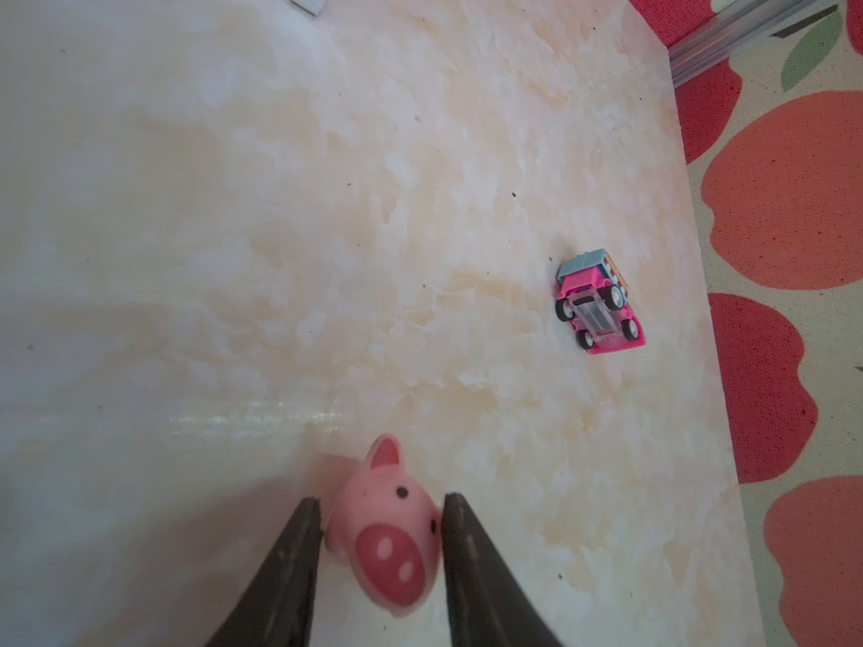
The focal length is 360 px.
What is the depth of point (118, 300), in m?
0.097
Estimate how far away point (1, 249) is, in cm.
8.6
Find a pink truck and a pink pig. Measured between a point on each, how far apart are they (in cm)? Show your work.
Pink truck: at (592, 304), depth ≈ 19.6 cm
Pink pig: at (383, 522), depth ≈ 8.7 cm
Offset across the image ≈ 12.4 cm
Depth offset = 19.6 - 8.7 = 10.9 cm
Distance = √(offset across the image² + depth offset²) = √(12.4² + 10.9²) = 16.5 cm
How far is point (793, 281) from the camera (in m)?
0.353
